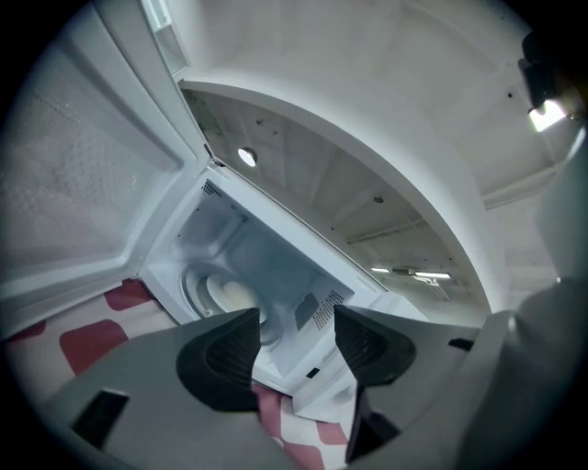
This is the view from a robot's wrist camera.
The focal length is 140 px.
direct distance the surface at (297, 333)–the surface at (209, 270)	25 cm
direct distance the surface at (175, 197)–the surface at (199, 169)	5 cm
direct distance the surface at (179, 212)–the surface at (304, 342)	27 cm
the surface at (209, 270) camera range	30 cm
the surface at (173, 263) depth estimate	21 cm
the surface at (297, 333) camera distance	21 cm
